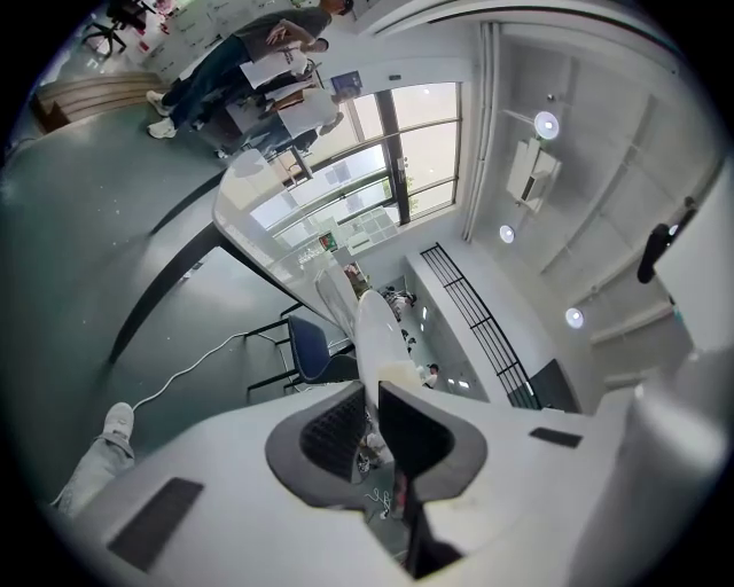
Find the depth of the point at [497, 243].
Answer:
~533 cm
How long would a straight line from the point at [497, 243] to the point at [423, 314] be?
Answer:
~381 cm
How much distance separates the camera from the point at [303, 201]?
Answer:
~353 cm
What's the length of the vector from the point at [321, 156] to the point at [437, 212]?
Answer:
~369 cm
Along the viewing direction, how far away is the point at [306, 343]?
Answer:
~95 cm
